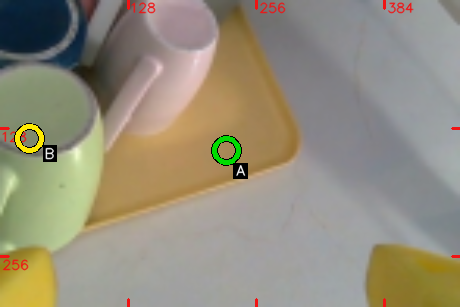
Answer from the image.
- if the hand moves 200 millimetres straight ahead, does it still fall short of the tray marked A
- Yes.
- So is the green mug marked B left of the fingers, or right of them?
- That's left.
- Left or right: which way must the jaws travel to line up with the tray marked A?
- Right, judging by the image.
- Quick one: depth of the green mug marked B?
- About 205 millimetres from the camera.
